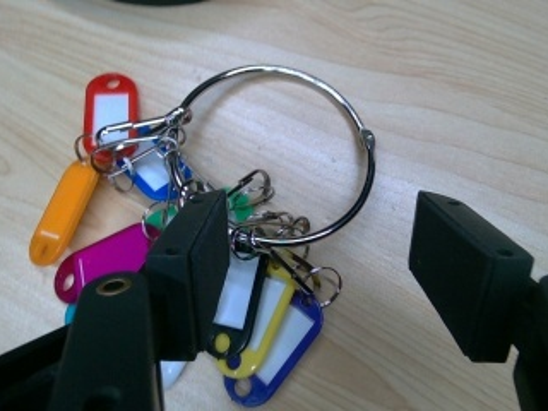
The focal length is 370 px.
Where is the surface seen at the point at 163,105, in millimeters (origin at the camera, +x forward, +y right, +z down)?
(173, -50, -46)

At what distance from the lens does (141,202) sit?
6.34 inches

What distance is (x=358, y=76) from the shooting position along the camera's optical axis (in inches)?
6.92

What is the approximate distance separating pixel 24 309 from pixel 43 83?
0.334 ft

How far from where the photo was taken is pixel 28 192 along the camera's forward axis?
0.163 meters

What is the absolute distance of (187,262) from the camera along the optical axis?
71 millimetres

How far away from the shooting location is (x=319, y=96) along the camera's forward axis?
0.568ft

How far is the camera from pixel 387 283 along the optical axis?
151 millimetres

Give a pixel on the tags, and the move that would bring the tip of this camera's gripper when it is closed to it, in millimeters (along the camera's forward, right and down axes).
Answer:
(100, 257), offset (35, -81, 12)

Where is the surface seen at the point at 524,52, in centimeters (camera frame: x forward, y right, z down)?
(17.9, 12.5, -7.6)

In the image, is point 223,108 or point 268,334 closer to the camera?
point 268,334

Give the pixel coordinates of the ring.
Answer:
(367, 139)

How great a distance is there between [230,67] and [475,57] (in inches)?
4.72

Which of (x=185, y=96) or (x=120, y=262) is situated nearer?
(x=120, y=262)

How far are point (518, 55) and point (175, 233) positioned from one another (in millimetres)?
190

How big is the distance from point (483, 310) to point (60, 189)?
15.7 cm

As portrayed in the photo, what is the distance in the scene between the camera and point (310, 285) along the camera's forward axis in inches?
5.72

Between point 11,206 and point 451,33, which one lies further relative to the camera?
point 451,33

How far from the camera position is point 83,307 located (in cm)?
6.4
